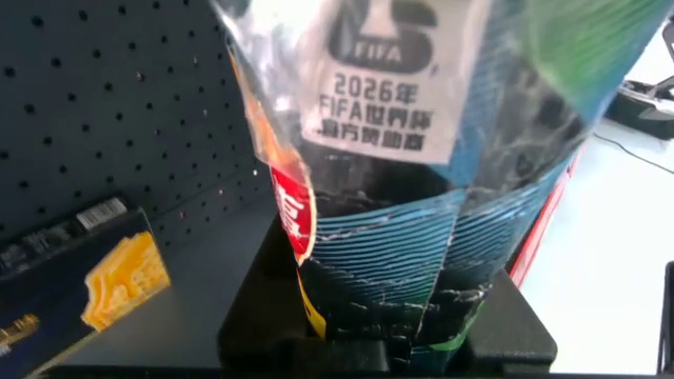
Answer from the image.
[INFO] measured distance the can at pixel (422, 211) to the spot at pixel (31, 288) (centimeters): 28
[INFO] camera range to the can at pixel (422, 211) (centimeters): 5
[INFO] the spot at pixel (19, 315) depth (from camera) (centimeters): 23
[INFO] distance from camera to the spot at pixel (162, 57) (centimeters): 26
[INFO] estimated depth of the spot at pixel (194, 265) (centimeters): 35
